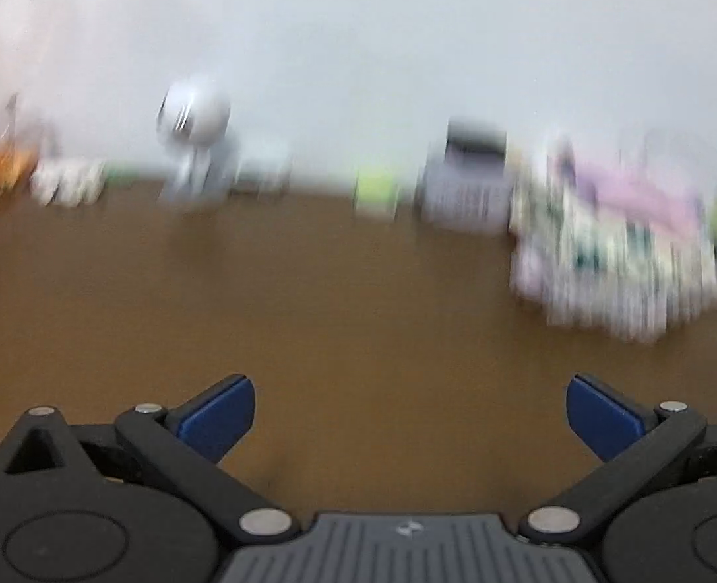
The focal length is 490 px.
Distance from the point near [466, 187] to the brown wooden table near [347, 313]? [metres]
0.259 m
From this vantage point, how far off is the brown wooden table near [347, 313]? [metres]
0.368 m
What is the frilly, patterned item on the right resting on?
The brown surface
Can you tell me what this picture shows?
A blurry view past a black gripper with blue finger pads shows a brown surface with several objects along a pale wall, including a patterned, frilly item on the right.
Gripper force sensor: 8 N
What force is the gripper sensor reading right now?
The gripper force sensor reads 8 N.
